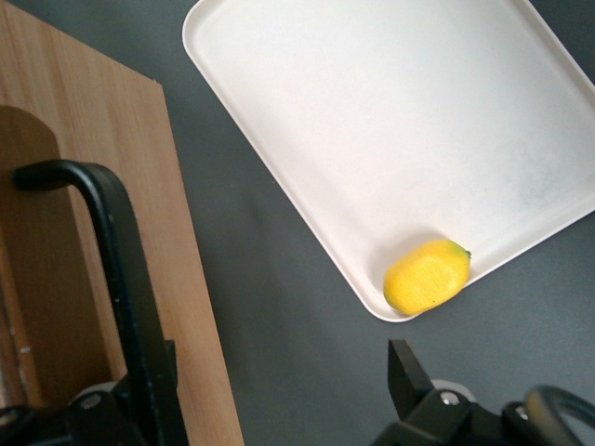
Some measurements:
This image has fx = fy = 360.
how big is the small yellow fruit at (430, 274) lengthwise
About 8.0cm
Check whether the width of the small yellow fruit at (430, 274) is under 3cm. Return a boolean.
False
